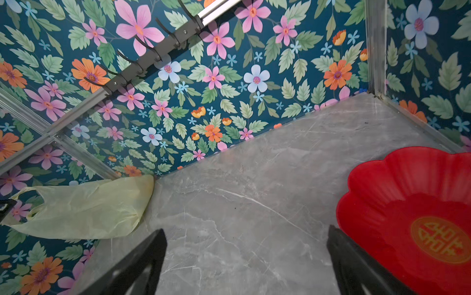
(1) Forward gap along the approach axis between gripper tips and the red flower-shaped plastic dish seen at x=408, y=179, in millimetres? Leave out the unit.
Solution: 175
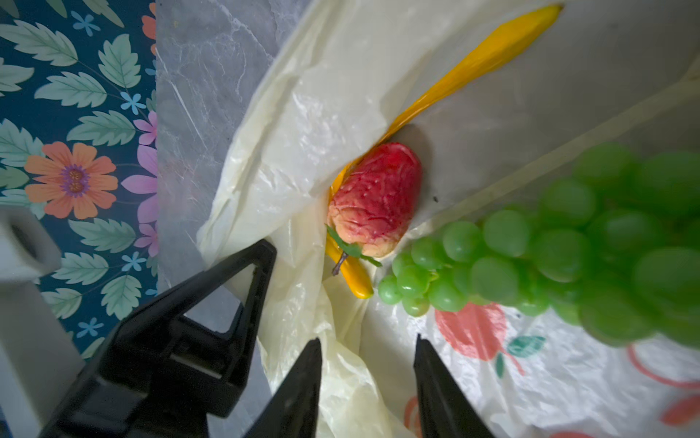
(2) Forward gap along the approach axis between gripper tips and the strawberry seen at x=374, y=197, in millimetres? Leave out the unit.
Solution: 65
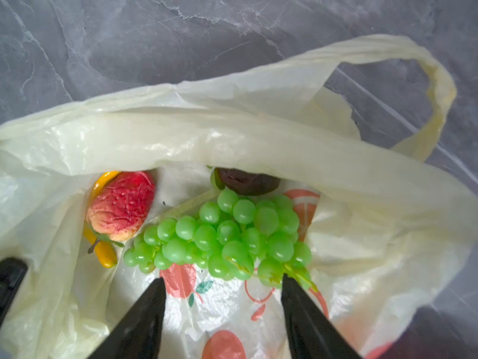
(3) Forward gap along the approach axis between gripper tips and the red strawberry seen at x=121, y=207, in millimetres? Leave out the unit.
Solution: 91
